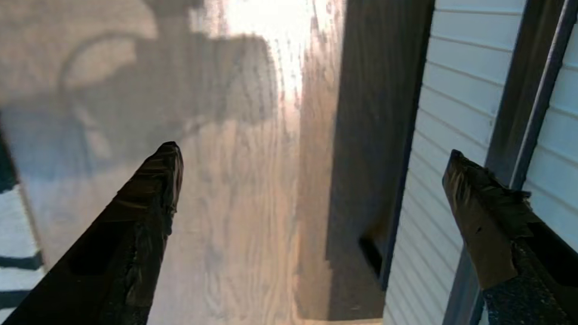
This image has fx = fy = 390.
What's nearer the camera in this picture, the point at (x=335, y=53) or the handle at (x=529, y=104)? Answer in a sentence.
The handle at (x=529, y=104) is nearer the lens.
Between the point at (x=429, y=143) and the point at (x=193, y=100), what's closest to the camera? Answer in a sentence.
The point at (x=429, y=143) sits closer.
How much further from the camera does the point at (x=172, y=274) appear to be than the point at (x=522, y=39)? Measure in mm. No need to be exact. Answer in a sentence.
That's about 332 millimetres.
Tell me the distance from the viewpoint to the point at (x=415, y=12). Measure in mm. No need to be exact. Tell me briefly.
About 459 millimetres.
How much distance separates the camera from the point at (x=178, y=87)? Measure in mm. No need to be exact. Answer in a sentence.
The camera is 459 millimetres from the point at (x=178, y=87).
If you stretched a string from the point at (x=335, y=53) straight to the handle at (x=529, y=104), how long would it be? Measure in mm. No need to be exact. Answer in a sentence.
It's about 286 millimetres.
